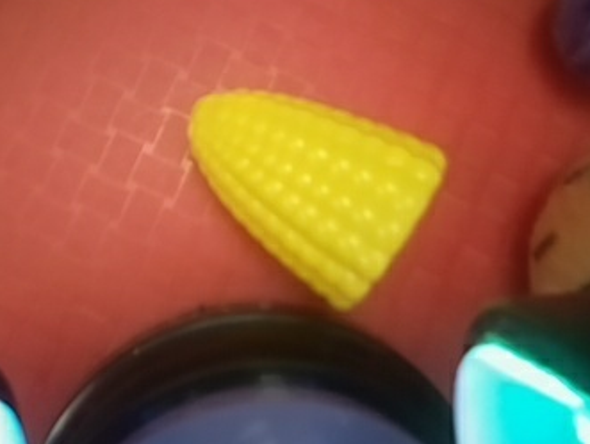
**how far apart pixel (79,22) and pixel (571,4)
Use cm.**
Looks like 9.7 centimetres.

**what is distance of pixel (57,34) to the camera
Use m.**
Its depth is about 0.114 metres.

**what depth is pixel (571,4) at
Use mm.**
About 112 millimetres from the camera.

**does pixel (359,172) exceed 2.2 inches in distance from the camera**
Yes.

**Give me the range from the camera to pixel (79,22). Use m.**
It's 0.114 metres away.

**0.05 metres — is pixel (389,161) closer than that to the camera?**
No.

